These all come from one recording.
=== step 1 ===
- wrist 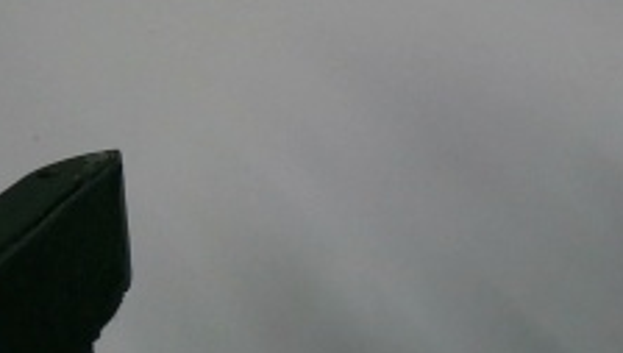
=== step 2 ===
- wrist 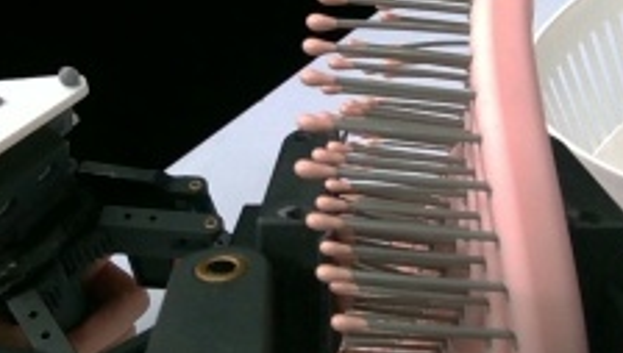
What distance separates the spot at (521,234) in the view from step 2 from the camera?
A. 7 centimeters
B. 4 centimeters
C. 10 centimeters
A
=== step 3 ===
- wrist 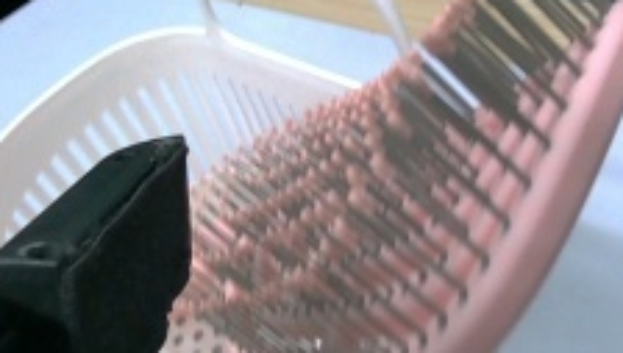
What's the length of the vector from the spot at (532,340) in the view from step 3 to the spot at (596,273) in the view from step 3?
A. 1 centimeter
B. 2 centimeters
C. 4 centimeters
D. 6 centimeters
C
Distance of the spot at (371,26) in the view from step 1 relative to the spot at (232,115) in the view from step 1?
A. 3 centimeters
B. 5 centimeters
B
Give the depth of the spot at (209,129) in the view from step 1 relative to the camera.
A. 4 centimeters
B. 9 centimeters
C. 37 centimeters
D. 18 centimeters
D
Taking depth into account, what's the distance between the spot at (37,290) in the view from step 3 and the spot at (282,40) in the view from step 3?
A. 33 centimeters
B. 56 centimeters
A
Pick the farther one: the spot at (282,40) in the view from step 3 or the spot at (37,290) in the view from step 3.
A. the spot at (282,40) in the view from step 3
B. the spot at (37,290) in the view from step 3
A
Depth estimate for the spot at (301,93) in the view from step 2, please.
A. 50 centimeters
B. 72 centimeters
A
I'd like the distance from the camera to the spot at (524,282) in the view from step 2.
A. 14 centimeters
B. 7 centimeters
B
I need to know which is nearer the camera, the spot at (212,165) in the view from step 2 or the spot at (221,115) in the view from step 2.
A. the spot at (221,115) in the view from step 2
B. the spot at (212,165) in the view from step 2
B
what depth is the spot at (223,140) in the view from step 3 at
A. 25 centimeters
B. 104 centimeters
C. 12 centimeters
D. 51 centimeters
A
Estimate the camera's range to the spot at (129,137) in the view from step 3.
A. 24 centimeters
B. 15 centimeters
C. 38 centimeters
A
